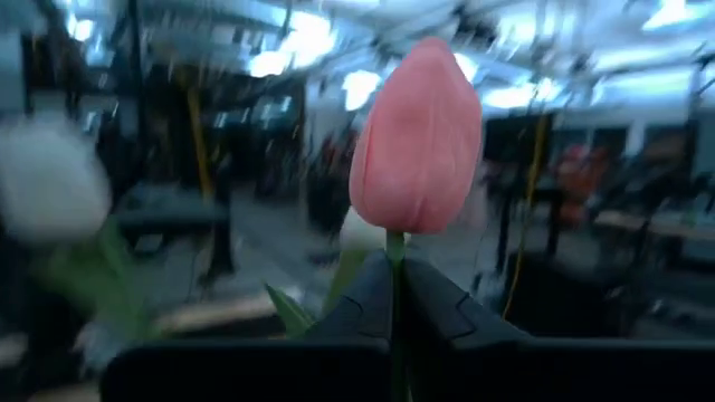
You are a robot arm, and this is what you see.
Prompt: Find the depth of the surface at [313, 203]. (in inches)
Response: 176.9 in

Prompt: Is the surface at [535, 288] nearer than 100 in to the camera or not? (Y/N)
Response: Y

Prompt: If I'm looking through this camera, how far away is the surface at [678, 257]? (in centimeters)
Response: 268.9 cm

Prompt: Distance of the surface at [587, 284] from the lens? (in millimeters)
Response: 1835 mm

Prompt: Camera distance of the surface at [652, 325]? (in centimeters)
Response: 219.7 cm

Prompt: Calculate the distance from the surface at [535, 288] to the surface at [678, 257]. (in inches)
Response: 60.5 in

